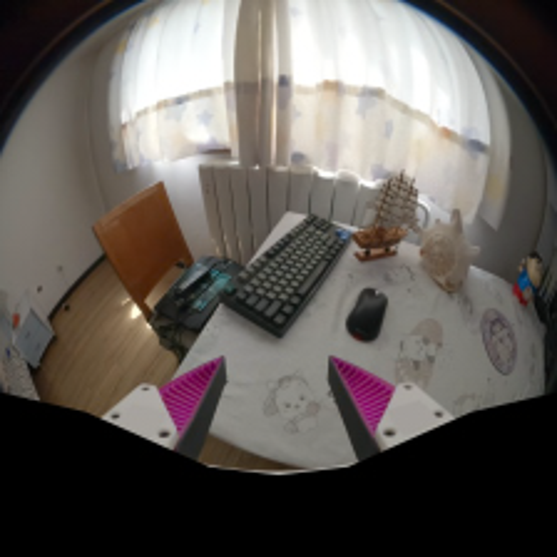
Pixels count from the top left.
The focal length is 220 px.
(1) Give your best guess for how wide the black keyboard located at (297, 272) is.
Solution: Approximately 0.134 m.
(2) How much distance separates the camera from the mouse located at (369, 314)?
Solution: Roughly 0.367 m from the viewpoint.
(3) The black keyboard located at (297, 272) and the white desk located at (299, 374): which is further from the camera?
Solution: Probably the black keyboard.
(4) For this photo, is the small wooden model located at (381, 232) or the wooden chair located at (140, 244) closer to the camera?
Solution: The small wooden model is in front.
